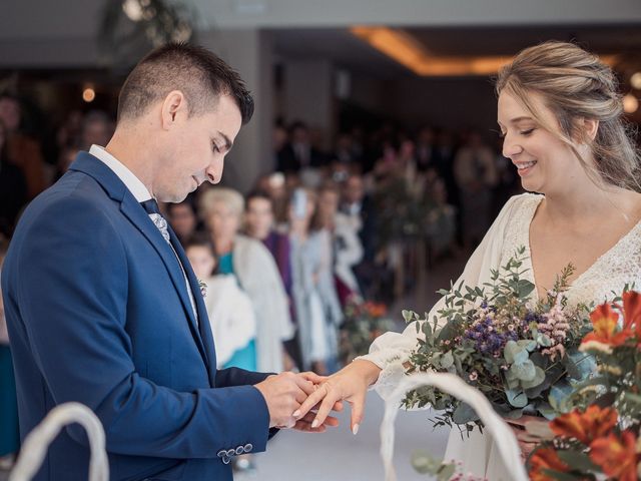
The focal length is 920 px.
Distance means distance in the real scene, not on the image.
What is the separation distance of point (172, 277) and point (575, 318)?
77 centimetres

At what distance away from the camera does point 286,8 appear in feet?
29.1

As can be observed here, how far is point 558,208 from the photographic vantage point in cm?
215

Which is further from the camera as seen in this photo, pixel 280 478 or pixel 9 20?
pixel 9 20

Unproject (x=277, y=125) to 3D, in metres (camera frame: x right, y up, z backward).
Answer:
(-0.54, 1.45, -11.59)

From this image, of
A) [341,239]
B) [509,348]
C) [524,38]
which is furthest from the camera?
[524,38]

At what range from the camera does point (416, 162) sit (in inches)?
534

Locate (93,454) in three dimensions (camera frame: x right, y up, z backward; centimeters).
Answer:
(-28, -27, -114)

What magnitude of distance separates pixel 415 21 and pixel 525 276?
22.9ft

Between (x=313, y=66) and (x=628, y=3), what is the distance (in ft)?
19.6

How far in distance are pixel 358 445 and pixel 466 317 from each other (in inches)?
145

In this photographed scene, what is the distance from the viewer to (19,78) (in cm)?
1084

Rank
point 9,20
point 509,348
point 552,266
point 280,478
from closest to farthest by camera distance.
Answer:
point 509,348, point 552,266, point 280,478, point 9,20

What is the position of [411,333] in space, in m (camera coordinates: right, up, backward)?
(0.21, -0.22, -2.14)

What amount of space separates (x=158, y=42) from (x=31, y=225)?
17.6 feet

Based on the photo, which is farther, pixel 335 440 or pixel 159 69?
pixel 335 440

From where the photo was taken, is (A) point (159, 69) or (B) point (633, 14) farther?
(B) point (633, 14)

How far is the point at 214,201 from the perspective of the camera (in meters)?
5.44

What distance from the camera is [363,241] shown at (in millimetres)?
8344

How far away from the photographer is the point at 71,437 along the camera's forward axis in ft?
5.22

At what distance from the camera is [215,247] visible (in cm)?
527

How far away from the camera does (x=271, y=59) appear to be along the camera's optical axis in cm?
946

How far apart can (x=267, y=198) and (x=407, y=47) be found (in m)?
9.46
